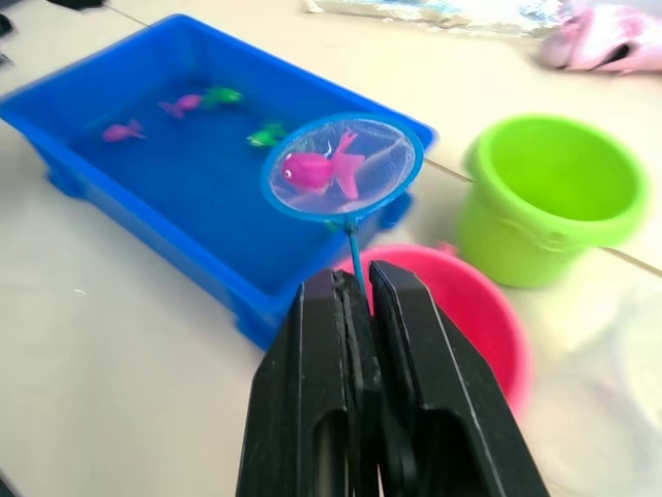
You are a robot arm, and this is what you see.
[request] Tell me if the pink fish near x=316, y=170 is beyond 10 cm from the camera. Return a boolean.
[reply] true
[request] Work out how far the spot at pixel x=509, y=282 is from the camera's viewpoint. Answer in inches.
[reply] Roughly 11.8 in from the viewpoint.
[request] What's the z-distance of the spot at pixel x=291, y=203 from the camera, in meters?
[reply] 0.185 m, roughly.
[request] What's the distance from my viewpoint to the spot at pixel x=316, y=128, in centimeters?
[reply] 21.0 cm.
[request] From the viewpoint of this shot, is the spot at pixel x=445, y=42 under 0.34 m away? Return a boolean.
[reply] false
